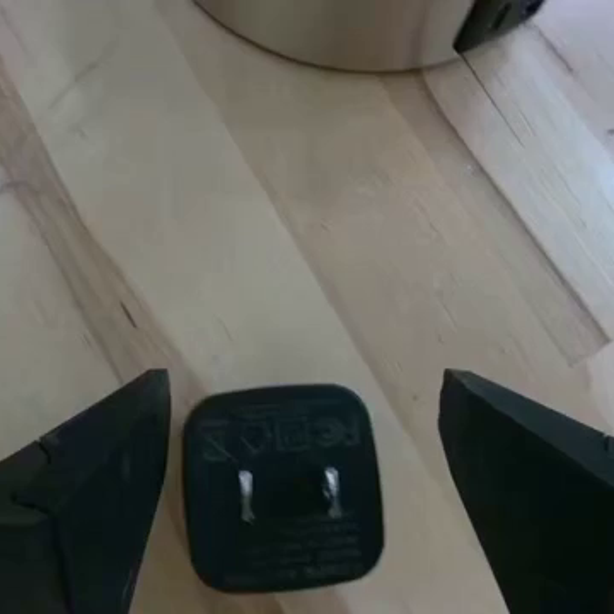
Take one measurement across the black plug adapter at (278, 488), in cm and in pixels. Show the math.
Actual size ≈ 3.2 cm
Opposite edges: (184, 498), (377, 479)
Size in the image = √((377 − 184)² + (498 − 479)²) = 194 px
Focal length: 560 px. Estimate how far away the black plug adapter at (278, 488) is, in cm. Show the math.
Distance = focal length × actual size ÷ size in the image = 560 × 3.2 ÷ 194 = 9.2 cm
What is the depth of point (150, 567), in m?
0.122
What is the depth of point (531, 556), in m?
0.078
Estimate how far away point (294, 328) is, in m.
0.135
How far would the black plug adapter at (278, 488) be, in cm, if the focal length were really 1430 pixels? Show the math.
Distance = focal length × actual size ÷ size in the image = 1430 × 3.2 ÷ 194 = 23.6 cm
